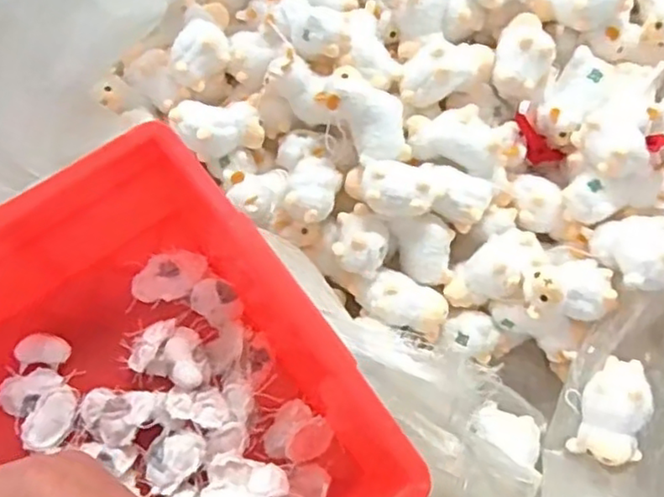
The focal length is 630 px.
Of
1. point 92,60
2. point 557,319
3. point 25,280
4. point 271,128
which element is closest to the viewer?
point 25,280

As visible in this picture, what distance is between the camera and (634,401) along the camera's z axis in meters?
0.718

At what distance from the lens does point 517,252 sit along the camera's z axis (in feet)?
2.582

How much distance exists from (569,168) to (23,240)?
0.711 meters

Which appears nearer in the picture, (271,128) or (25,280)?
(25,280)

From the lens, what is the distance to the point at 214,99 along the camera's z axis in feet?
2.892

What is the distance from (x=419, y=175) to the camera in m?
0.771

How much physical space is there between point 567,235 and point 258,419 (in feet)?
1.890

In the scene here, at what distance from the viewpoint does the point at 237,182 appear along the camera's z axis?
0.807 m

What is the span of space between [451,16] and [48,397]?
2.371 feet

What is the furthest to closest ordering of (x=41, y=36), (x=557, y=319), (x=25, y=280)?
(x=557, y=319), (x=41, y=36), (x=25, y=280)

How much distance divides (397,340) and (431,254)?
7.84 inches

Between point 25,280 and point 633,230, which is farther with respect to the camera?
point 633,230

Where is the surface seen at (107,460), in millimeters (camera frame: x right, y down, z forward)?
(-129, 122, 357)

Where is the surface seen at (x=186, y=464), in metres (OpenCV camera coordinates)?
(-0.083, 0.124, 0.359)

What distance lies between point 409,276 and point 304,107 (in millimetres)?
260

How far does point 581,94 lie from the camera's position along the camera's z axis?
834 mm

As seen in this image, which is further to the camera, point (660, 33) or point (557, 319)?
point (660, 33)

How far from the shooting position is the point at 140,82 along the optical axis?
834 mm

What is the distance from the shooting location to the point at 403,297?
30.51 inches

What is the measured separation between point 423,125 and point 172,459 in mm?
570

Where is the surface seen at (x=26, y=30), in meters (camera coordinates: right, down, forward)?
(-0.311, -0.222, 0.624)

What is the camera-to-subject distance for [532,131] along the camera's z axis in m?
0.839
